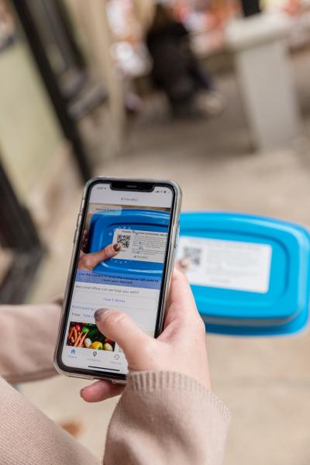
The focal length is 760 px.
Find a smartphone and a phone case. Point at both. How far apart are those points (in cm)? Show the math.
Smartphone: at (117, 273), depth ≈ 58.1 cm
Phone case: at (115, 265), depth ≈ 58.2 cm
Offset across the image ≈ 0.7 cm
Depth offset = 58.2 - 58.1 = 0.1 cm
Distance = √(offset across the image² + depth offset²) = √(0.7² + 0.1²) = 0.7 cm
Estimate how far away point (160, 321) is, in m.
0.550
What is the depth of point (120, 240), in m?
0.588
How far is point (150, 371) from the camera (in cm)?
46.9
